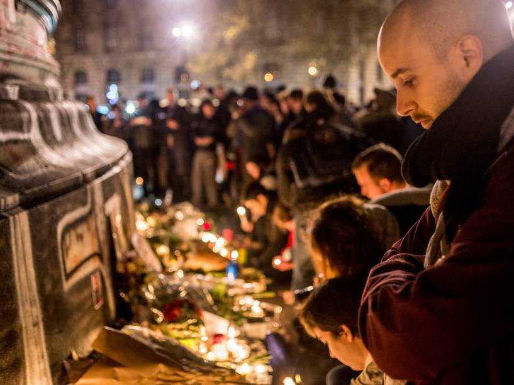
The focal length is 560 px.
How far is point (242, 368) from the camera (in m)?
3.789
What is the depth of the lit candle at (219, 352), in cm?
397.1
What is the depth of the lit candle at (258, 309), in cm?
491.4
